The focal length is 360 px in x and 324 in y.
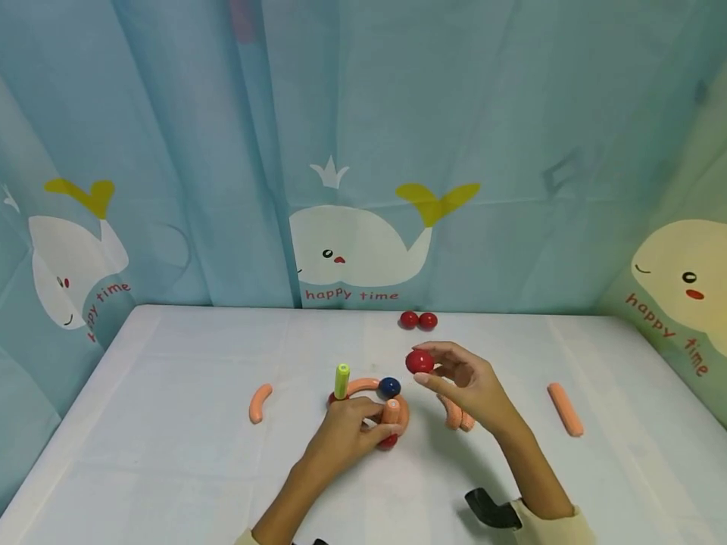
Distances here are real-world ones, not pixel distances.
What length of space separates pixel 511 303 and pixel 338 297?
0.345 m

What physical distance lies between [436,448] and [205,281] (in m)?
0.510

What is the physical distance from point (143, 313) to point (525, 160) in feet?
2.427

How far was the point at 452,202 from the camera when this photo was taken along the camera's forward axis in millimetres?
560

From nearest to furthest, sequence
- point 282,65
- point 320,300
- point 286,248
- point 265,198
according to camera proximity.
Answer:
point 282,65, point 265,198, point 286,248, point 320,300

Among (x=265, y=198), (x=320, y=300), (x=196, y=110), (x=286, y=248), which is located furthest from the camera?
(x=320, y=300)

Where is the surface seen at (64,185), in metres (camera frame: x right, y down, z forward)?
(-0.473, -0.154, 0.504)

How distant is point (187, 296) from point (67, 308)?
0.744ft

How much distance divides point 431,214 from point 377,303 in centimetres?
24.7

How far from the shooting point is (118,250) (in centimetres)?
61.3

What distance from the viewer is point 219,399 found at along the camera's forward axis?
0.562 m

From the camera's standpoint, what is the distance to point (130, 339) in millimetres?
632

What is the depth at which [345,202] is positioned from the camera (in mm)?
524

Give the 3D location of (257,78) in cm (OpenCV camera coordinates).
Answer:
(-13.3, -27.2, 43.8)

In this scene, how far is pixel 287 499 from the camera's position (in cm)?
39.1

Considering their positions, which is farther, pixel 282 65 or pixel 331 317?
pixel 331 317

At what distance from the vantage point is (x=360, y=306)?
748 millimetres

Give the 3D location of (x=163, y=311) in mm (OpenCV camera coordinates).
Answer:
(-417, 91, 701)

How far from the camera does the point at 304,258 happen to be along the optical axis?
2.038 feet

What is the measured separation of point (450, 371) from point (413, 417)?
11.8 centimetres

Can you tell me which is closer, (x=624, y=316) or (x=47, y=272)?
(x=47, y=272)

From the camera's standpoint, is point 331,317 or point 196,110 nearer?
point 196,110

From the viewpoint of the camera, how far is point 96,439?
481mm
